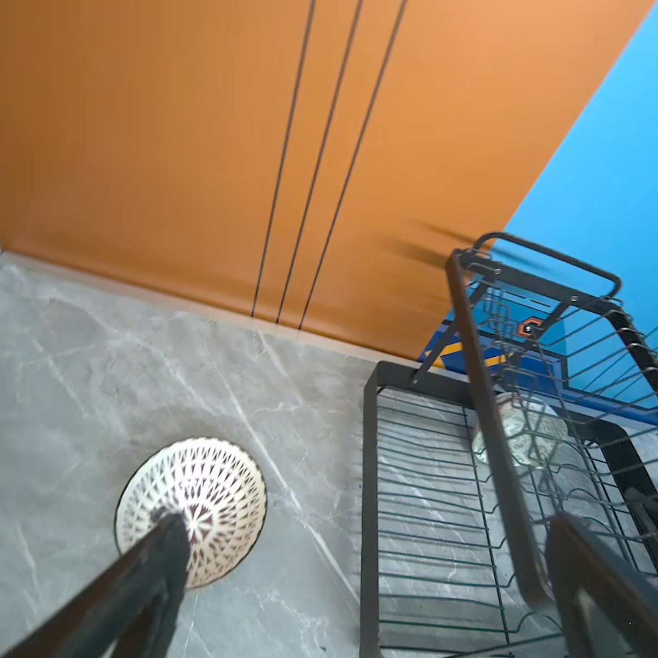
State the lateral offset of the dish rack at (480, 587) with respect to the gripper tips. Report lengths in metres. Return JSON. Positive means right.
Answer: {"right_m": 0.123}
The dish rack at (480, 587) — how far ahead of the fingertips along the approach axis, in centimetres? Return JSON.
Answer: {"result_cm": 17.6}
